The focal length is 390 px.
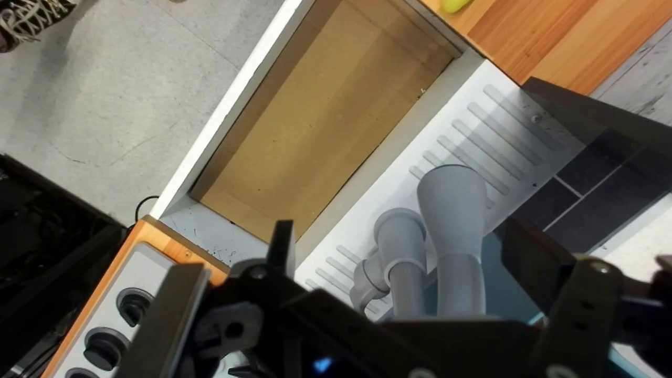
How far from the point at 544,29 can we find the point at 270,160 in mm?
297

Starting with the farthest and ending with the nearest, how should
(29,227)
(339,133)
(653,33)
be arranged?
(29,227) > (339,133) > (653,33)

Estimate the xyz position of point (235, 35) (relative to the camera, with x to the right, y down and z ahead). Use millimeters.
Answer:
(-220, -339, 850)

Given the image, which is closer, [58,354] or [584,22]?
[584,22]

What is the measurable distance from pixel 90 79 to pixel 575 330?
1.097 m

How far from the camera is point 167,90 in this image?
3.003 ft

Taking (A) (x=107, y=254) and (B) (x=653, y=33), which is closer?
(B) (x=653, y=33)

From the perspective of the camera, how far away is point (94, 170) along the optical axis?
101.6cm

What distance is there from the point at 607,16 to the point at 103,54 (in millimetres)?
981

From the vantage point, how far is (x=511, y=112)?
323 mm

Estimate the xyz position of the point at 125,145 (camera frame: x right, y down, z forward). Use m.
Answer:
(-0.533, -0.112, 0.981)

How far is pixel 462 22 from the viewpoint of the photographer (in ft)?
0.976

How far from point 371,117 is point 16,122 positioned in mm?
1025

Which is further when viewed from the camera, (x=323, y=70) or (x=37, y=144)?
(x=37, y=144)

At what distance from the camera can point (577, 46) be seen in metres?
0.294

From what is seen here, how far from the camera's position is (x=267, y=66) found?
1.256 ft

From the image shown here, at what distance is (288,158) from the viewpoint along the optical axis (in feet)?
1.475

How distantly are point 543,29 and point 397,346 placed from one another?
30.2 cm

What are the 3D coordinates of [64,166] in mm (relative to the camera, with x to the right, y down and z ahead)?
(-716, -61, 1019)

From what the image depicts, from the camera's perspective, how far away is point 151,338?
0.087 m

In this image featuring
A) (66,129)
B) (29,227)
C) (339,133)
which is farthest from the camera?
(66,129)

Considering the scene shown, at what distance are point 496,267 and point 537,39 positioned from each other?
0.581 feet

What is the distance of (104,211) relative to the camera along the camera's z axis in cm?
106.1
